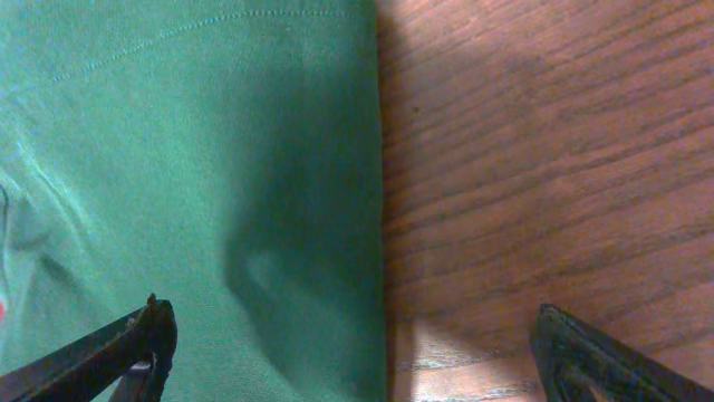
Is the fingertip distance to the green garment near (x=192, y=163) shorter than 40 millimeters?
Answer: no
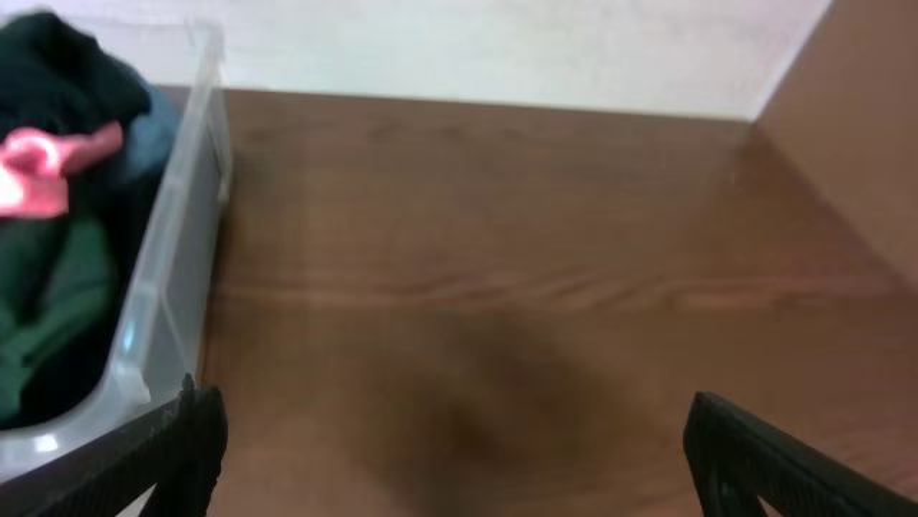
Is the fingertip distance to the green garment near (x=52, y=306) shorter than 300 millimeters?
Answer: yes
